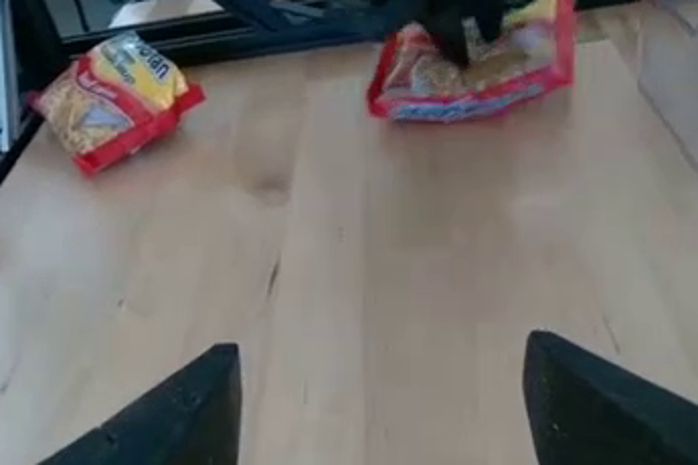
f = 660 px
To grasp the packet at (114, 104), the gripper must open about 0.099 m.
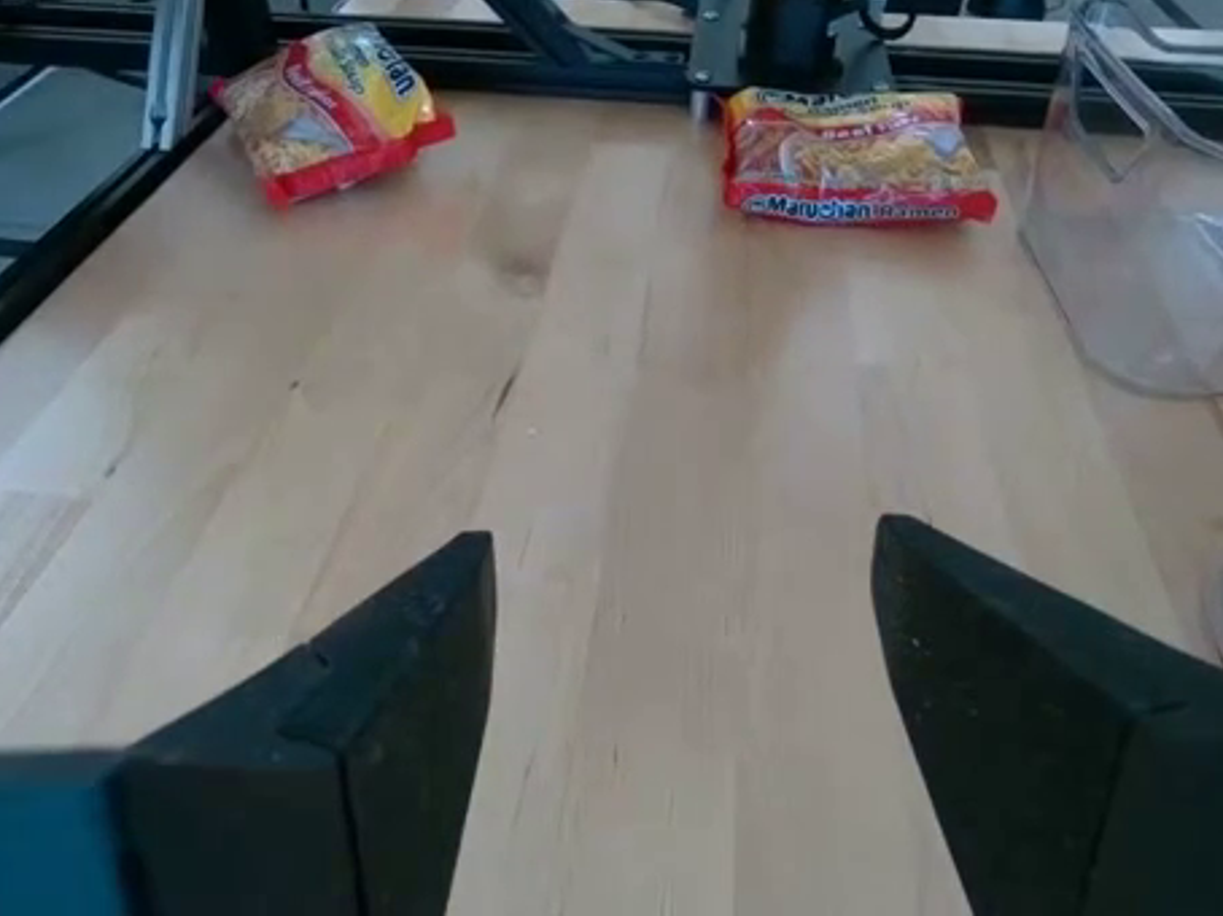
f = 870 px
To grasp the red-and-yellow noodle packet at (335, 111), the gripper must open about 0.098 m.
